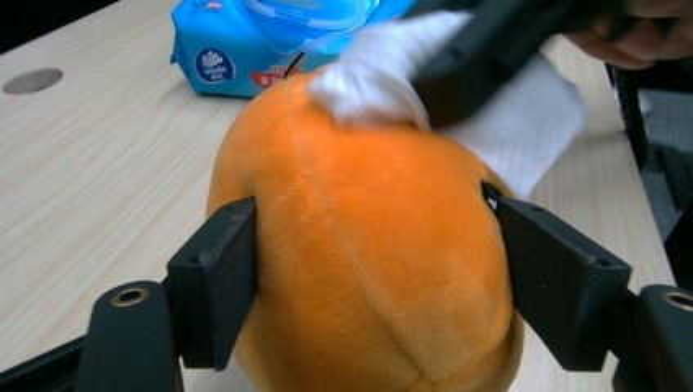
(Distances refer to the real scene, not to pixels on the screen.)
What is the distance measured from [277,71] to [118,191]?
0.141 m

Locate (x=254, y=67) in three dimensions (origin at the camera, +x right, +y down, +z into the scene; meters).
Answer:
(-0.072, -0.100, 0.274)

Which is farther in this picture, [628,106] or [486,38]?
[628,106]

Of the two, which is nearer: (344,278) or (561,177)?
(344,278)

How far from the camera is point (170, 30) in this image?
1.349 ft

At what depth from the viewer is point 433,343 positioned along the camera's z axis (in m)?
0.072

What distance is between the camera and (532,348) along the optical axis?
0.160 m

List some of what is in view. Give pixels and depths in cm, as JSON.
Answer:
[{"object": "crumpled white wipe", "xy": [371, 74], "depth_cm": 9.6}]

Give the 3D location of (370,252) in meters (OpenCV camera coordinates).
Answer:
(0.005, 0.011, 0.071)

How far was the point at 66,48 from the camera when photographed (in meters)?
0.387

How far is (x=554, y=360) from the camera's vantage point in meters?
0.156

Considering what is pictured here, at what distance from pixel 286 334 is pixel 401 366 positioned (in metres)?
0.025

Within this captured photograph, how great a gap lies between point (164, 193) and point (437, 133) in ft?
0.646

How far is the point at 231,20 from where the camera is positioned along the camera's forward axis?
265 mm

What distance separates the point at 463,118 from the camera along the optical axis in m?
0.099

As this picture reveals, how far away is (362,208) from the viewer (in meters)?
0.073

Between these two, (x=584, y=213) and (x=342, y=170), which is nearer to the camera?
(x=342, y=170)

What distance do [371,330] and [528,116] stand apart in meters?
0.078
